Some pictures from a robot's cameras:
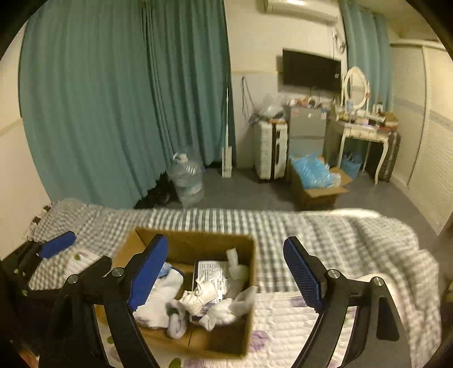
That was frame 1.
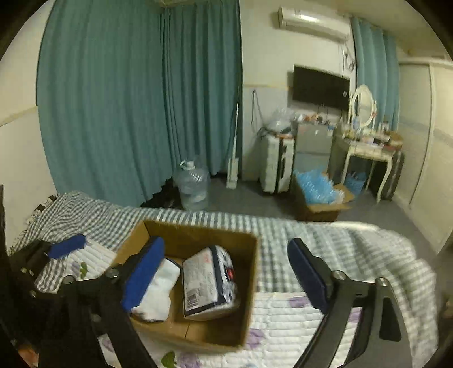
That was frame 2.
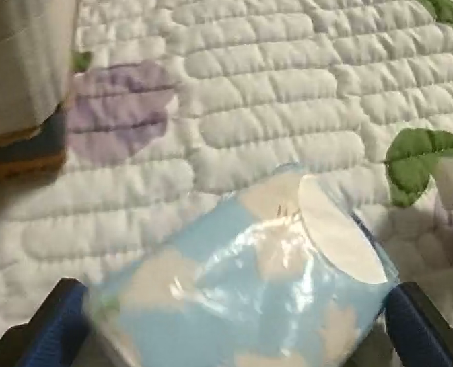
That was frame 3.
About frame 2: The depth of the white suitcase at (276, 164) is 1.61 meters.
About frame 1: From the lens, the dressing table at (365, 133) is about 1.33 meters away.
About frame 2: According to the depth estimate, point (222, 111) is 1.87 meters from the camera.
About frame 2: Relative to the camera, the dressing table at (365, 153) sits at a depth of 1.37 meters.
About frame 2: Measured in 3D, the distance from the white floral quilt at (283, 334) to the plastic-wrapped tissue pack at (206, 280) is 0.17 meters.
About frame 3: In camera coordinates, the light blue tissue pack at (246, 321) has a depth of 0.09 meters.
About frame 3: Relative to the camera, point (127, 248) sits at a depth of 0.12 meters.
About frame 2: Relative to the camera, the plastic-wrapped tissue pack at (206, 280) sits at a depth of 0.23 meters.
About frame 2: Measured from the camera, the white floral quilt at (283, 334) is 0.21 meters away.
